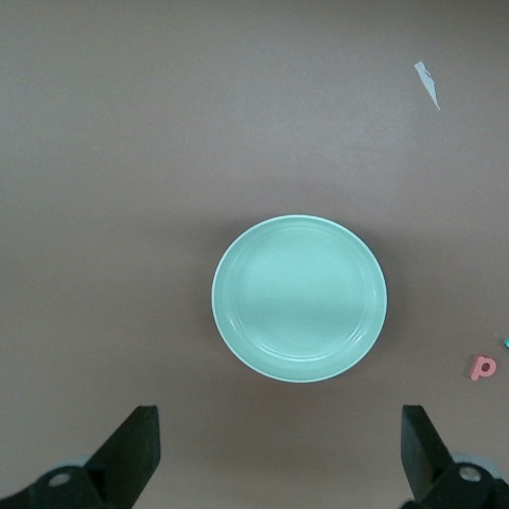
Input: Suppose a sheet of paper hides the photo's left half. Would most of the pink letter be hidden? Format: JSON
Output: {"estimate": "no"}
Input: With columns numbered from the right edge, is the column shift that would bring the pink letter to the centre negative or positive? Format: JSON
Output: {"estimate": "positive"}
